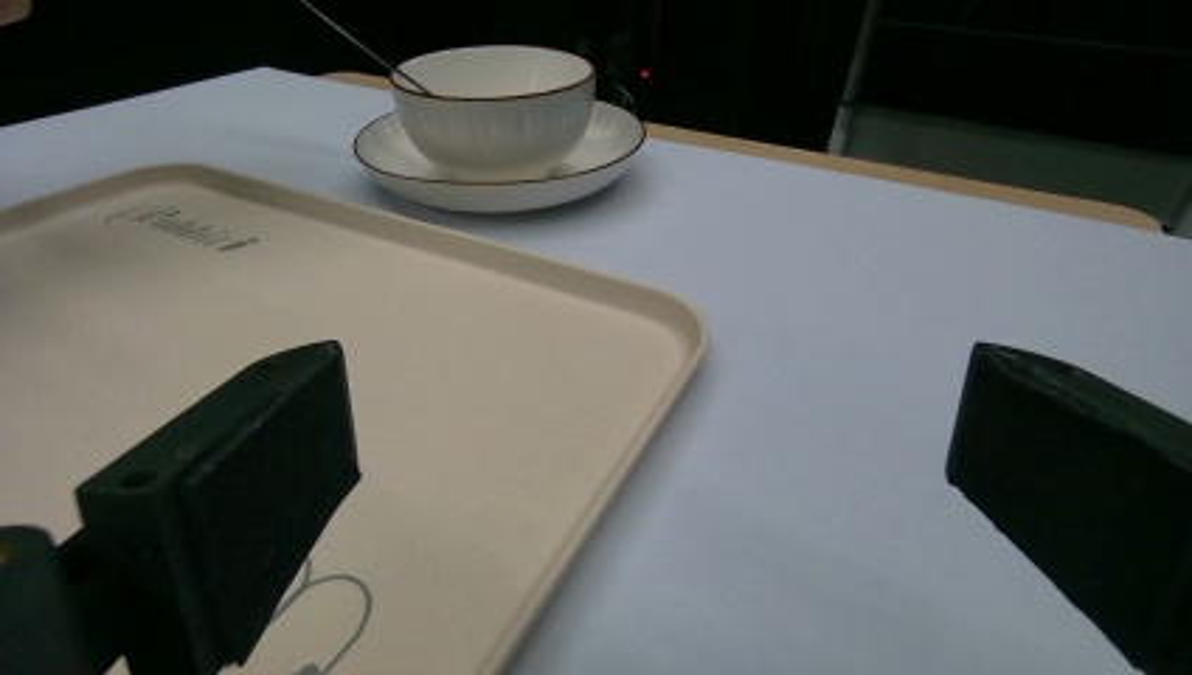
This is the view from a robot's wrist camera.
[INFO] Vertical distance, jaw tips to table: 3.2 inches.
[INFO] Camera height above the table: 6.1 inches.
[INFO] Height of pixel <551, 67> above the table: 2.6 inches.
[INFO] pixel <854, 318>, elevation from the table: 0.0 inches.
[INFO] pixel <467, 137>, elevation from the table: 2.0 inches.
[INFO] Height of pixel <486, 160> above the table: 1.5 inches.
